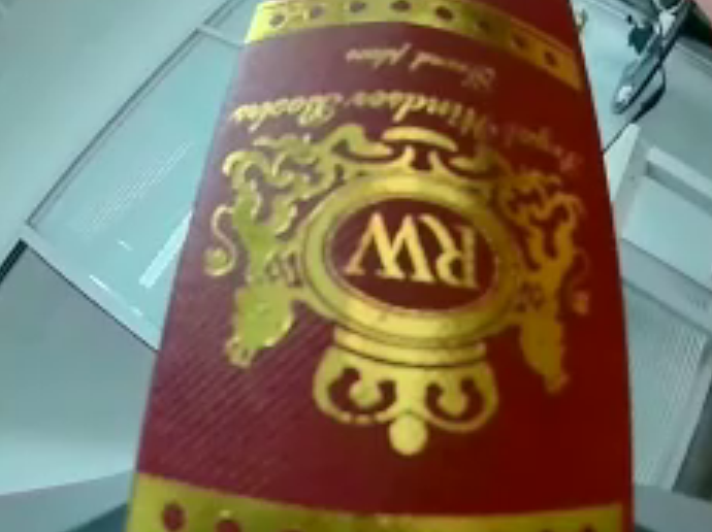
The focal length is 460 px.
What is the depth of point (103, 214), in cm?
154.7
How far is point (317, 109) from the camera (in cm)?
7.2
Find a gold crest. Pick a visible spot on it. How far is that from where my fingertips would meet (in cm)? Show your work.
Where the fingertips would meet: at (338, 458), depth ≈ 10.7 cm
Gold crest: at (428, 248), depth ≈ 6.4 cm
Forward = object depth - fingertip depth = 6.4 - 10.7 = -4.3 cm
Right of the fingertips ≈ 1.5 cm
Down from the fingertips ≈ -5.2 cm
Distance = √(forward² + right² + down²) = √((-4.3)² + 1.5² + (-5.2)²) = 6.9 cm
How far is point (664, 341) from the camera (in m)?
1.280
